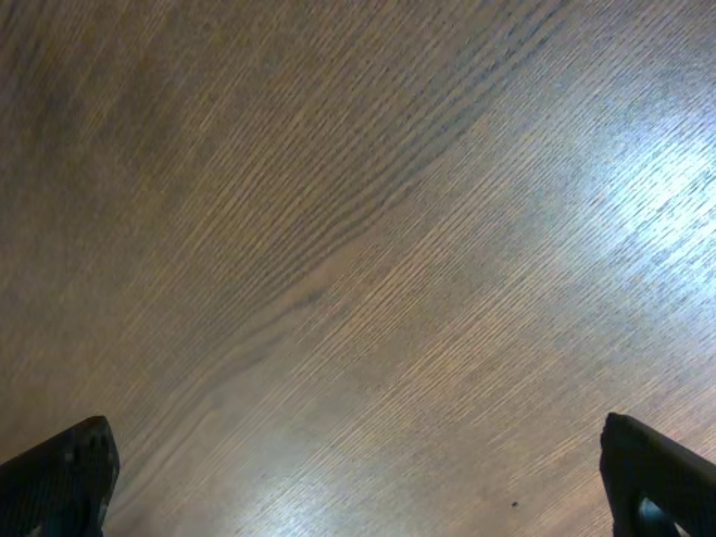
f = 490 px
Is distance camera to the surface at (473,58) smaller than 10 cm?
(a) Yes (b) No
(b) No
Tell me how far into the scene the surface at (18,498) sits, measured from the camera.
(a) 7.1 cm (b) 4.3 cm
(a) 7.1 cm
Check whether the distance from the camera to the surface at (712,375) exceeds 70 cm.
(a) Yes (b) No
(b) No
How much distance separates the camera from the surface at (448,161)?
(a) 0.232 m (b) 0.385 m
(a) 0.232 m
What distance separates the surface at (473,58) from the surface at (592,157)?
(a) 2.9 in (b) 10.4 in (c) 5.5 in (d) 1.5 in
(a) 2.9 in
